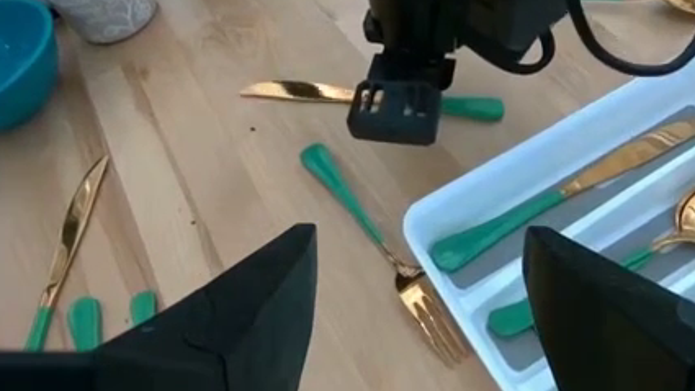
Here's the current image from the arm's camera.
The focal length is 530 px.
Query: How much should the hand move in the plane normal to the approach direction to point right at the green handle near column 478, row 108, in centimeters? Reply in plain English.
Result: It's 7.4 cm to the right and 6.1 cm down in the gripper's frame.
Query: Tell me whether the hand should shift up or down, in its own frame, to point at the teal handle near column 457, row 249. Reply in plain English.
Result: In the tool frame, pointing straight at the teal handle near column 457, row 249 requires the gripper to move down.
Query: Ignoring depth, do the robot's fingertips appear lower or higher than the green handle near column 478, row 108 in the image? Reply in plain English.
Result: The robot's fingertips are lower in the image.
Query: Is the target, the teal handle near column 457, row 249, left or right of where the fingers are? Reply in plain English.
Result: Easy: right.
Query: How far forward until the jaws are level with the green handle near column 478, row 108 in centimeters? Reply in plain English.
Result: Around 31.6 cm forward.
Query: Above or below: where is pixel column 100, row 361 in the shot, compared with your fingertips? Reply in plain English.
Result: Pixel column 100, row 361 appears below the fingertips in the shot.
